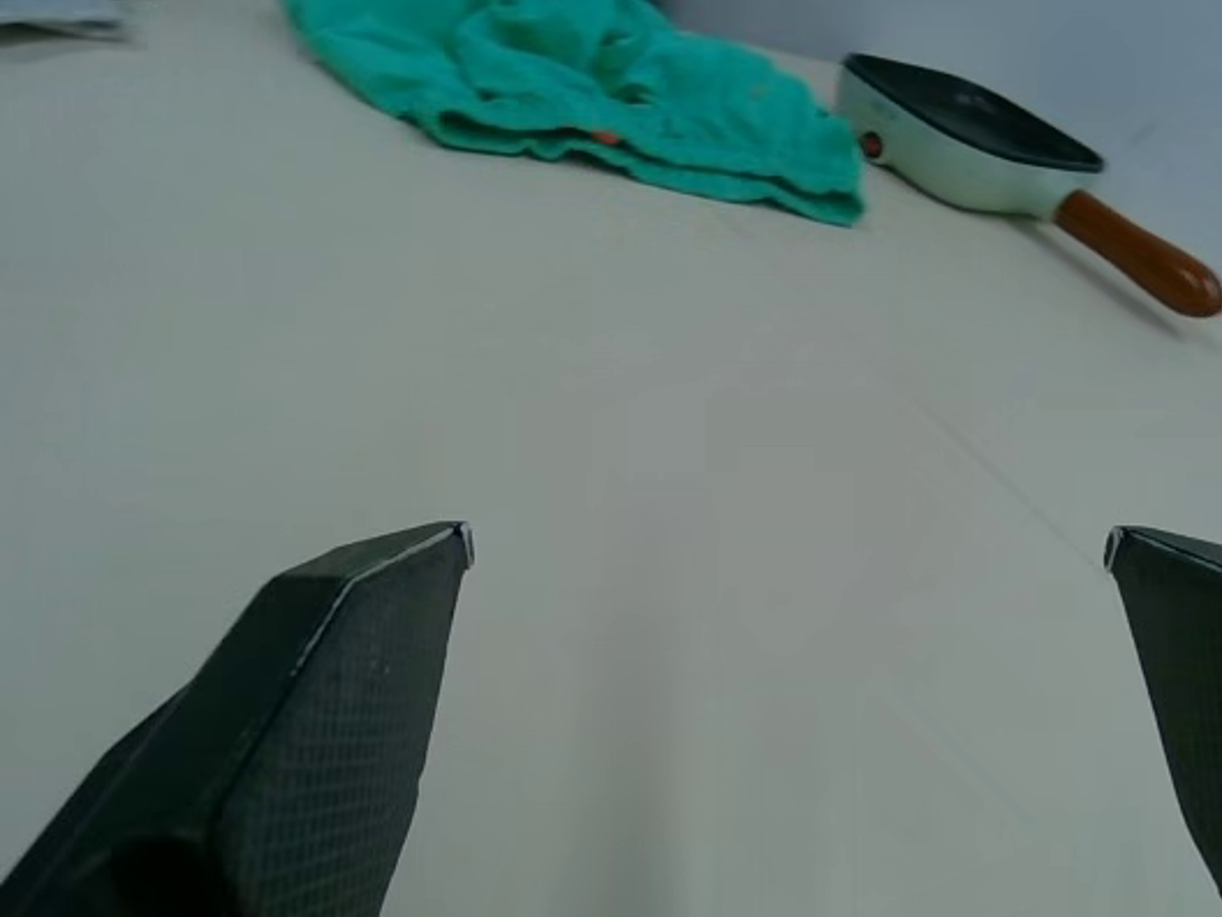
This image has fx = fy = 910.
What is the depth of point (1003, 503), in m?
0.32
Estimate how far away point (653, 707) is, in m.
0.20
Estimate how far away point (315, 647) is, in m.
0.07
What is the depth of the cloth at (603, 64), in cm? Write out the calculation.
Actual span ≈ 27.8 cm
Edge pixels: (285, 0), (822, 108)
Span in pixels = sqrt((822 - 285)^2 + (108 - 0)^2) = 548 px
Depth = focal length * actual span / span in pixels = 910 * 27.8 / 548 = 46.2 cm
